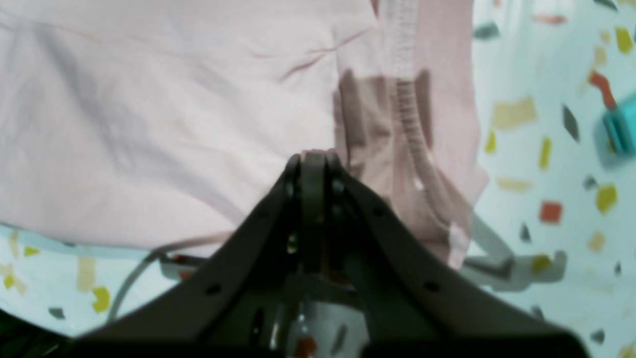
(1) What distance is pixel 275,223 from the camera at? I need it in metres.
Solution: I'd say 0.080 m.
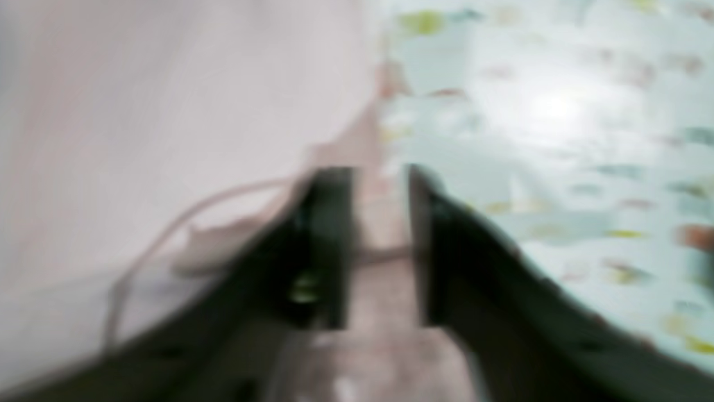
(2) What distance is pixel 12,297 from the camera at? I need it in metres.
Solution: I'd say 0.166 m.
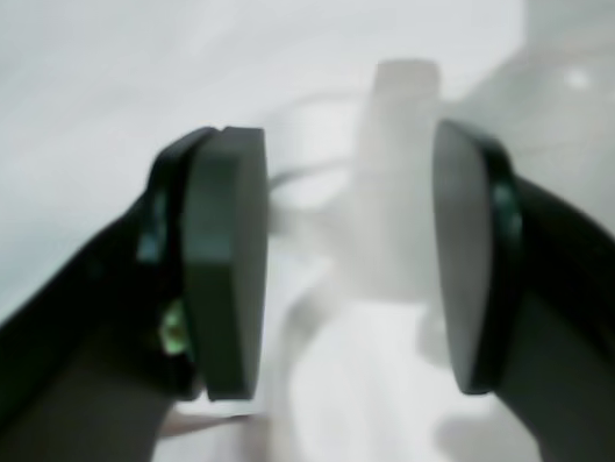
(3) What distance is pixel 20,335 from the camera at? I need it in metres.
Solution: I'd say 0.072 m.
